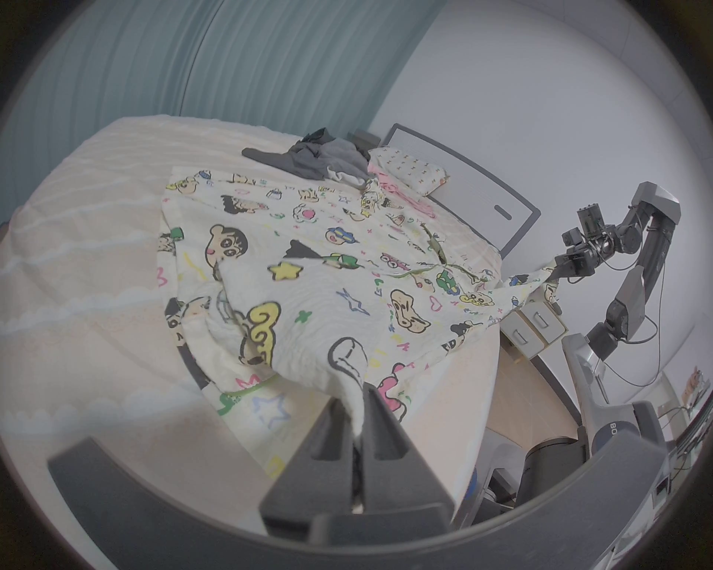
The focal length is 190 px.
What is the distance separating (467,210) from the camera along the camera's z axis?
4.275 feet

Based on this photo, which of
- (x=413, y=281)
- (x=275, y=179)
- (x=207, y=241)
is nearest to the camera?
(x=207, y=241)

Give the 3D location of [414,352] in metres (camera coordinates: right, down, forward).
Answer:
(0.044, 0.050, 0.136)

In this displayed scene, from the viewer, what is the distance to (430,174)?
1.278 meters

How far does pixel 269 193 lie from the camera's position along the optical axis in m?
0.268

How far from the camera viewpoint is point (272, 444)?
0.218 feet

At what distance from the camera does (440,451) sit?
108mm

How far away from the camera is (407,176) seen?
50.49 inches

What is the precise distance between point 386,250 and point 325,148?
16.74 inches

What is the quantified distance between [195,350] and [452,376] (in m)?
0.207

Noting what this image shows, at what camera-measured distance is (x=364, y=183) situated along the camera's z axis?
520 millimetres

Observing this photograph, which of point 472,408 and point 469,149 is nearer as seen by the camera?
point 472,408

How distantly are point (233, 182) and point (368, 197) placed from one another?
0.973 feet

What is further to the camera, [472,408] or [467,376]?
[467,376]

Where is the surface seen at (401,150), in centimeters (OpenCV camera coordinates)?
(41.6, -120.1, 147.3)

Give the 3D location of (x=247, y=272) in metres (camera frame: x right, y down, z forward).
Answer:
(-0.066, -0.008, 0.109)

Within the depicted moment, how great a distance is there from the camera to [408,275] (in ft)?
0.792

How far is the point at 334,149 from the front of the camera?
50.0cm

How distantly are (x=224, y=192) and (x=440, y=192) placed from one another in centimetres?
158.8

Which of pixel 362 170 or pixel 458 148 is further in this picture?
pixel 458 148

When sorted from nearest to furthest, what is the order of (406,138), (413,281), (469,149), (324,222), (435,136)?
1. (413,281)
2. (324,222)
3. (469,149)
4. (435,136)
5. (406,138)

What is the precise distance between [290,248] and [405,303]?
11.6 cm
